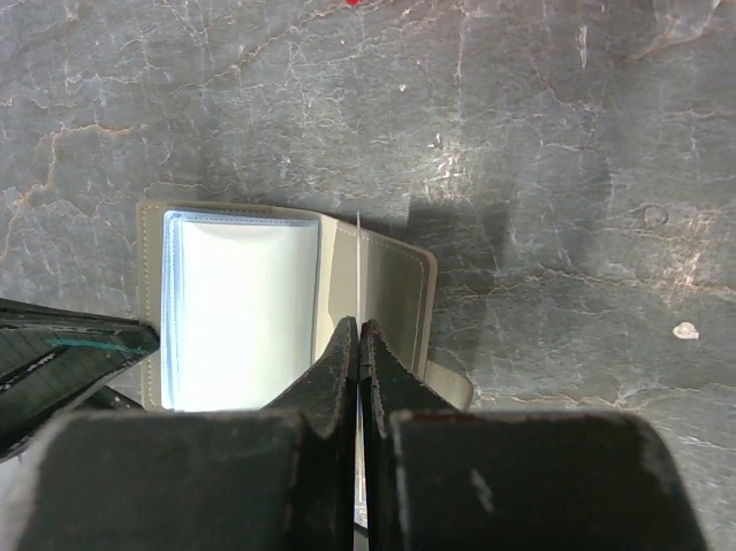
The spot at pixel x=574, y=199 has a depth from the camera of 0.161 m.
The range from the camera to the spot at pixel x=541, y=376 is 0.179 m.
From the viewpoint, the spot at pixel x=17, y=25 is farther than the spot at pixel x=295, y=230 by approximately 0.089 m.
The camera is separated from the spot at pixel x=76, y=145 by 0.284 m.
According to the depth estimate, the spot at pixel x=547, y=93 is 0.158 m from the camera.
